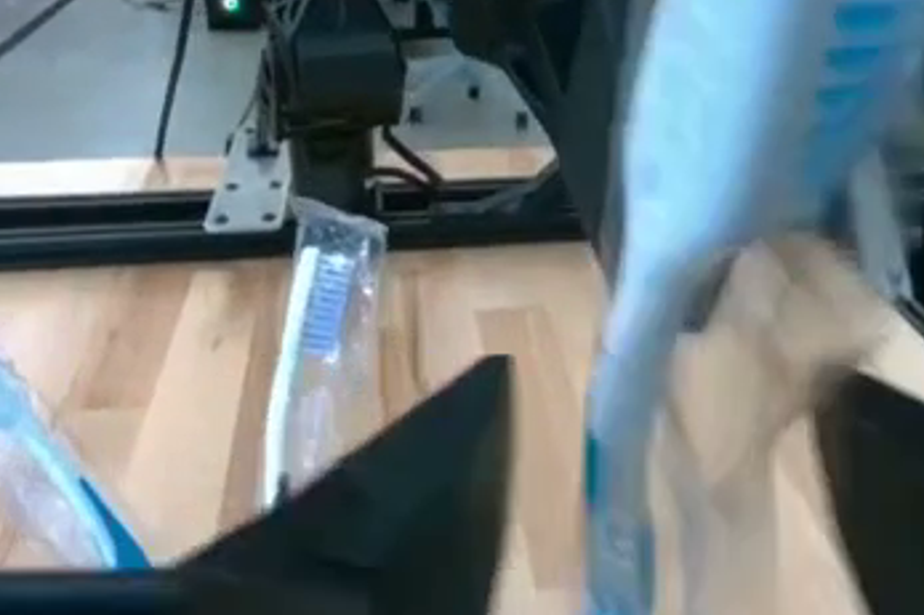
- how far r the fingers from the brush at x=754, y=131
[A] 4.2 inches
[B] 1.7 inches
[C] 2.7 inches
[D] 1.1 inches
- B
